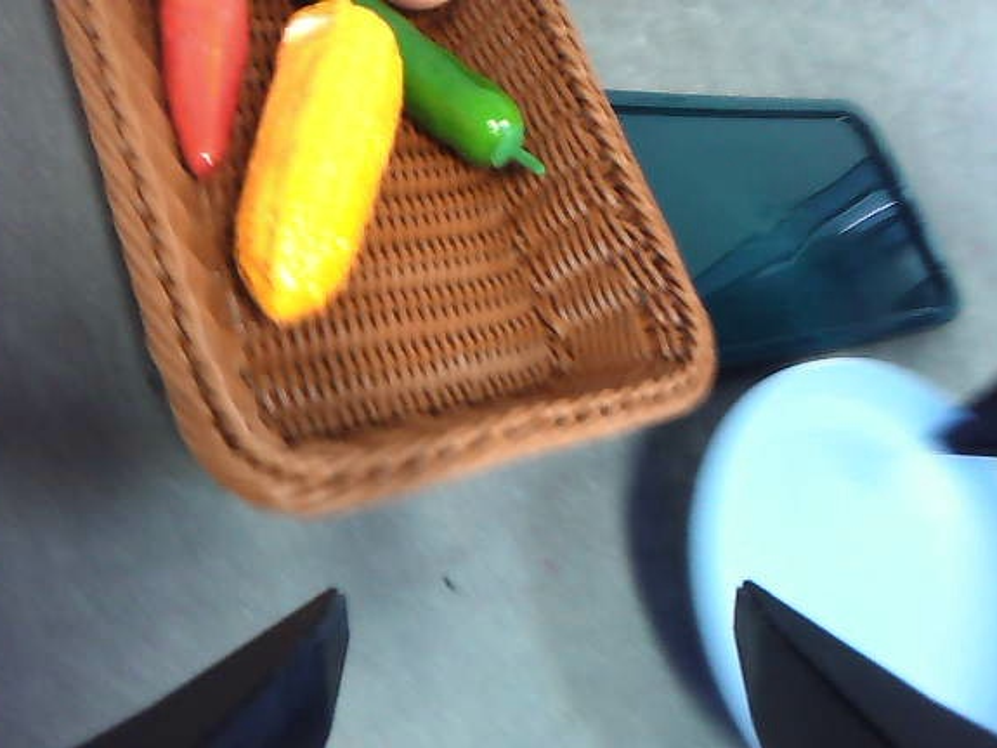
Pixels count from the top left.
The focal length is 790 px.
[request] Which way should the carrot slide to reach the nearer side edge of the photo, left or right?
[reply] left
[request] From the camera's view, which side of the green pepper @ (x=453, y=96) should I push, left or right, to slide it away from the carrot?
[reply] left
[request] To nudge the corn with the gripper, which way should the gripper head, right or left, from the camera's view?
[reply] left
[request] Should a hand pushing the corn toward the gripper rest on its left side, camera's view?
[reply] yes
